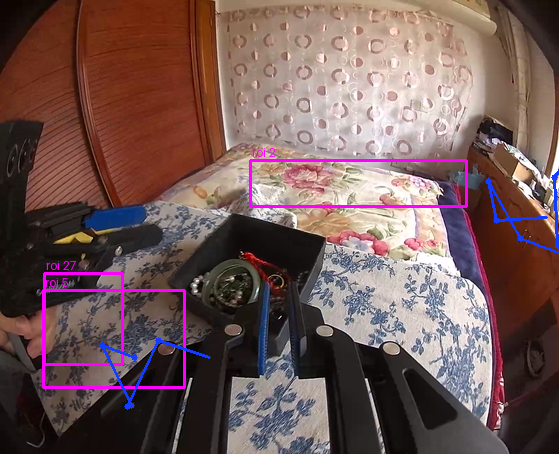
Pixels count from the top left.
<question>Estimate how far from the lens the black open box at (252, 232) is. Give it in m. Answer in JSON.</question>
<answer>{"answer_m": 0.27}</answer>
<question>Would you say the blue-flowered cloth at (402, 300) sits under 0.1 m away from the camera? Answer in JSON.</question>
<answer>{"answer": false}</answer>
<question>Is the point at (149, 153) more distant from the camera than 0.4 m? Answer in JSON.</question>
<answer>{"answer": true}</answer>
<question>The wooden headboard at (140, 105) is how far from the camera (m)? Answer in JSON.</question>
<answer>{"answer_m": 0.71}</answer>
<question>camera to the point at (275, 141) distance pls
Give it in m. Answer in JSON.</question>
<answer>{"answer_m": 2.03}</answer>
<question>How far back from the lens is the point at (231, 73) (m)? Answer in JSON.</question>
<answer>{"answer_m": 1.66}</answer>
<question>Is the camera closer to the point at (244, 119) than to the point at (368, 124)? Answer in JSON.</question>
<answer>{"answer": false}</answer>
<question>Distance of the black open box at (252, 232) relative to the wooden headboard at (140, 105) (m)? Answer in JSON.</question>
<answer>{"answer_m": 0.96}</answer>
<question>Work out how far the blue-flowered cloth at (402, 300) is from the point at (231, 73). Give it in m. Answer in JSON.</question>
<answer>{"answer_m": 2.31}</answer>
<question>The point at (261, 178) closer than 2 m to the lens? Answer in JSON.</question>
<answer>{"answer": true}</answer>
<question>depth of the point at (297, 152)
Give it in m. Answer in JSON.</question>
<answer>{"answer_m": 1.33}</answer>
